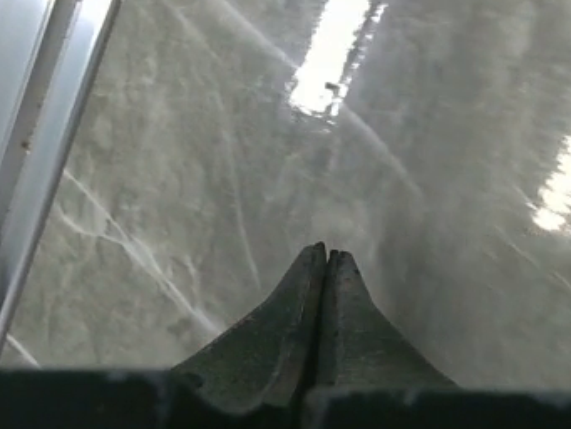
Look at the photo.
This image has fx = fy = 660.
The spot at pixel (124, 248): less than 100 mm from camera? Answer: No.
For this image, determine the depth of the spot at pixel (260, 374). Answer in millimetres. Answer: Maybe 81 mm.
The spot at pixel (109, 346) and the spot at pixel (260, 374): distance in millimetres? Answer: approx 156 mm
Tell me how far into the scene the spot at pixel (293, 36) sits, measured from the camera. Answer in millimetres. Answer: That's 192 mm.
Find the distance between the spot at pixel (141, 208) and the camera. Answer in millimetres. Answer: It's about 214 mm away.
